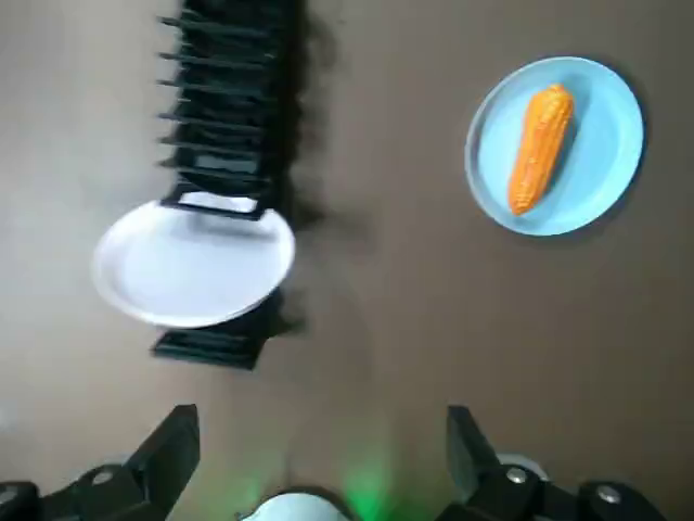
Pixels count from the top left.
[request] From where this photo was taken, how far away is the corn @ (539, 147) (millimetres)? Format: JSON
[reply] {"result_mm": 424}
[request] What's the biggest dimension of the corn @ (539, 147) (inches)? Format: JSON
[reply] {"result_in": 5.2}
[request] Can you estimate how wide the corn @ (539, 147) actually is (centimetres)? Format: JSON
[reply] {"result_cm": 4.2}
